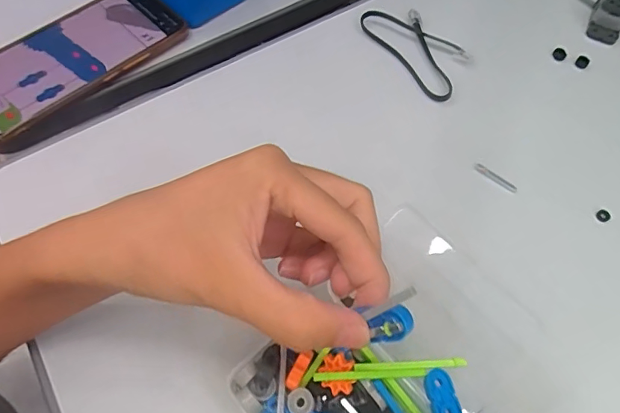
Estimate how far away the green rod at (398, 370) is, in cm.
22.4
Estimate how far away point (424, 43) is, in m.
0.372
